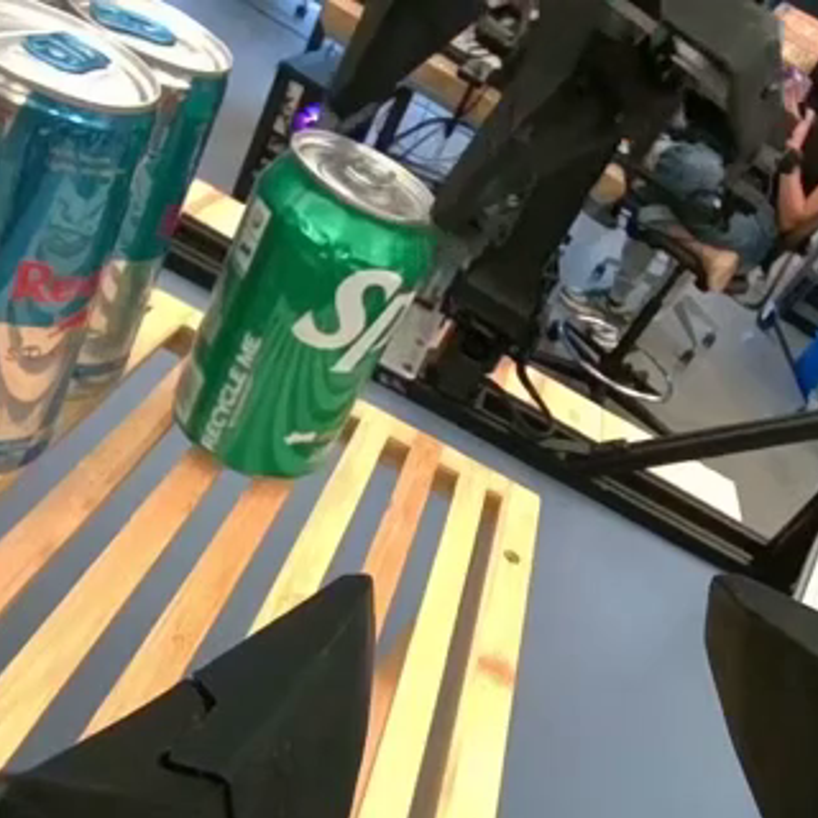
(1) What's the green Sprite can near 331,259's width?
Solution: about 5.9 centimeters
(2) How long is the green Sprite can near 331,259 from one end to the other?
Solution: about 12.5 centimeters
